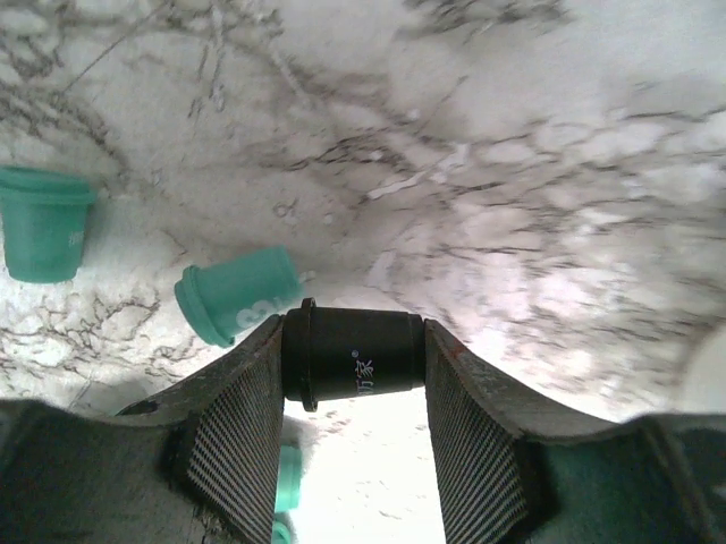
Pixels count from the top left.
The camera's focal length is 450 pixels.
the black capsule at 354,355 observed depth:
14 cm
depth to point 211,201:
19 cm
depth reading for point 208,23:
19 cm
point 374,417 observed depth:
20 cm
